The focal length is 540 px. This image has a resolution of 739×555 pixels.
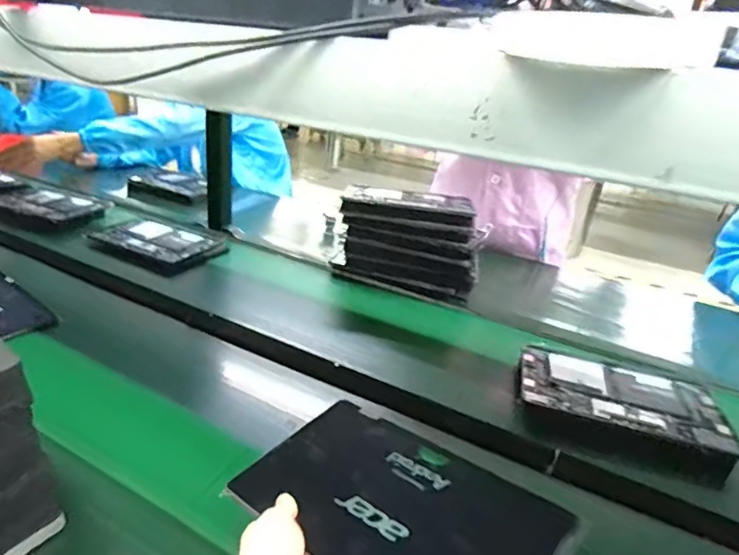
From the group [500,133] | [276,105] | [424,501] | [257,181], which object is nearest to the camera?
[500,133]

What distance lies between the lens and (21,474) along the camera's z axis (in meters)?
0.436

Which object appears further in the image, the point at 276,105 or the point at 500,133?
the point at 276,105

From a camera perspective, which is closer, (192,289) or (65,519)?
(65,519)

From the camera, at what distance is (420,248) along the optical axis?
1047 mm

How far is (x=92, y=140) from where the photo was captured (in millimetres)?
1341

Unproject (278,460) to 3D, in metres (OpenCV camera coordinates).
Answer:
(-0.090, 0.174, 0.514)

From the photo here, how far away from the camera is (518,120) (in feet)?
0.882

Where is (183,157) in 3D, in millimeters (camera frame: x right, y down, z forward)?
(-621, -398, 1716)

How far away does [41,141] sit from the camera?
1.273m

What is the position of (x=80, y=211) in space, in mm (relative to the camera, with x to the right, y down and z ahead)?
(-713, -162, 1245)

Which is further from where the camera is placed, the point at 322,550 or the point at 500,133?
the point at 322,550

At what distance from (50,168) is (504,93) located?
1.607m

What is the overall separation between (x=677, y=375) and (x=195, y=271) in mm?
874

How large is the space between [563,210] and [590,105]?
3.565 ft

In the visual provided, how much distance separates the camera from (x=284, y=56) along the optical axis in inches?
11.88

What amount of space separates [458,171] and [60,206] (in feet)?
3.156

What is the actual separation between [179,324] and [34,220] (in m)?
0.551

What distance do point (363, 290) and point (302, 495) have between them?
65.8 cm

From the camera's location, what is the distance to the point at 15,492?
0.438 m

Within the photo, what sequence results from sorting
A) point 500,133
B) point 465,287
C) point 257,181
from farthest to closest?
point 257,181, point 465,287, point 500,133

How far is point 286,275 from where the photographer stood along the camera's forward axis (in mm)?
1129

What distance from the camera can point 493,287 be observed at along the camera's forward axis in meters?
1.378
